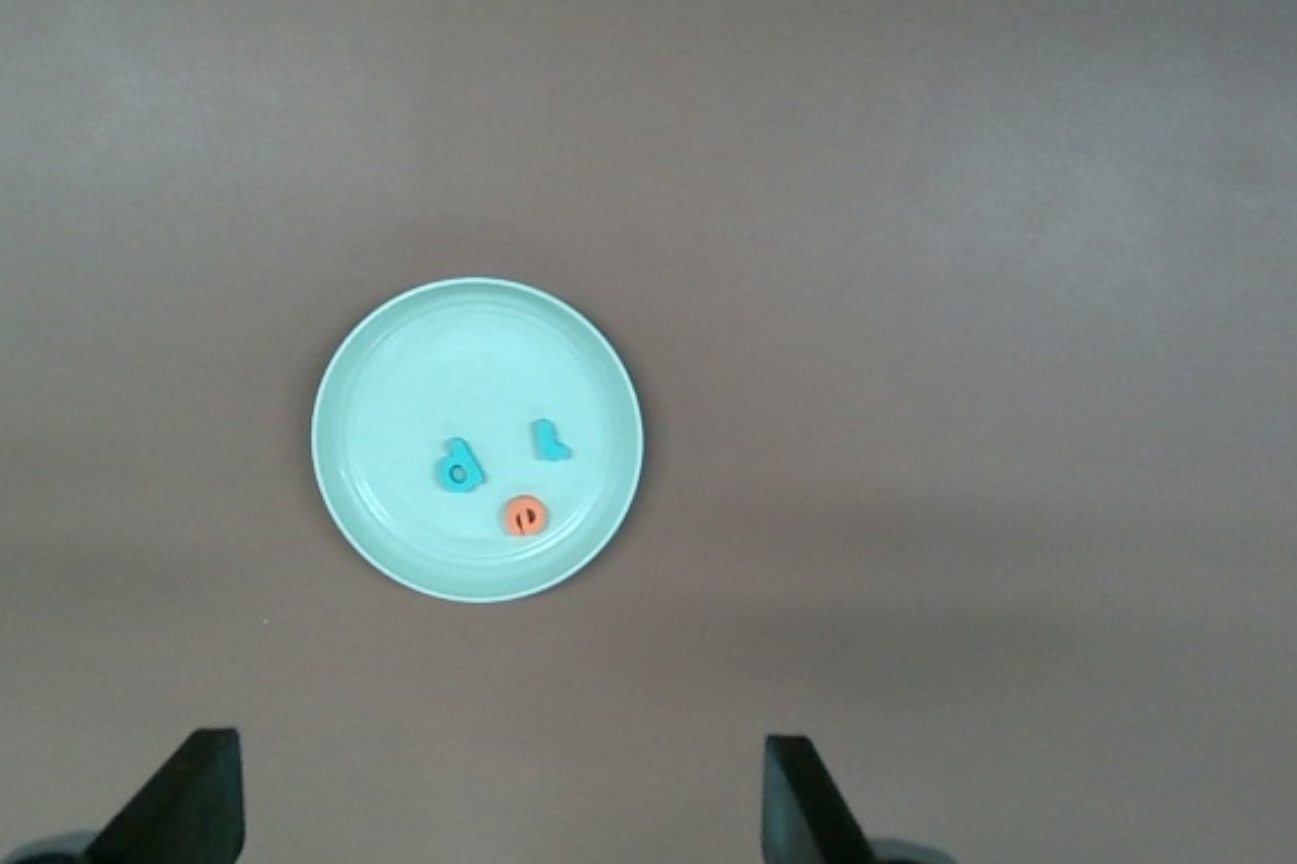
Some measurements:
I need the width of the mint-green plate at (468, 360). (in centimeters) 19.8cm
